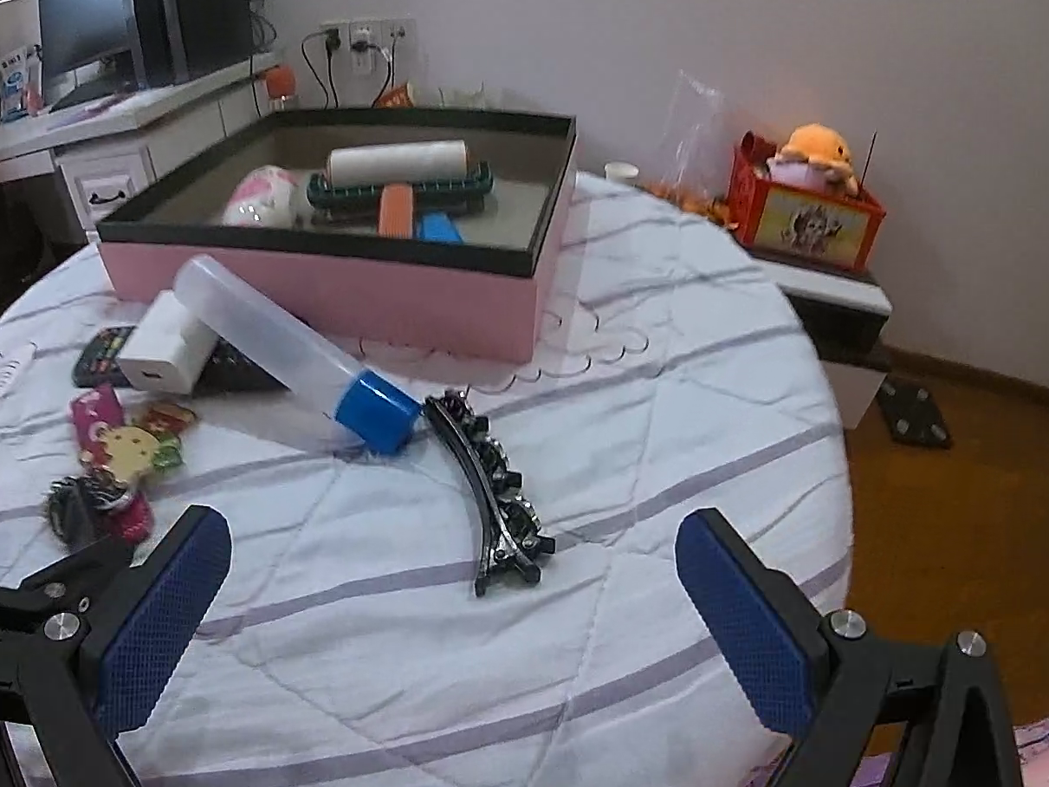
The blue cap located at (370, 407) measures 3.0 cm across.
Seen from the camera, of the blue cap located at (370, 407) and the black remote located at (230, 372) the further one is the black remote.
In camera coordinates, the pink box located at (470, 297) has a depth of 23.6 cm.
